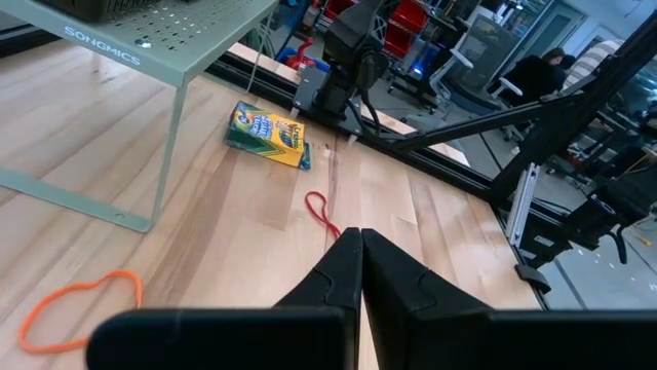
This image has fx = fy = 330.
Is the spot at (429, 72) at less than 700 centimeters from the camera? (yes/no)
yes
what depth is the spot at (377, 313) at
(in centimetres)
about 8.2 centimeters
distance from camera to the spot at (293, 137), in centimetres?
about 45.2 centimeters
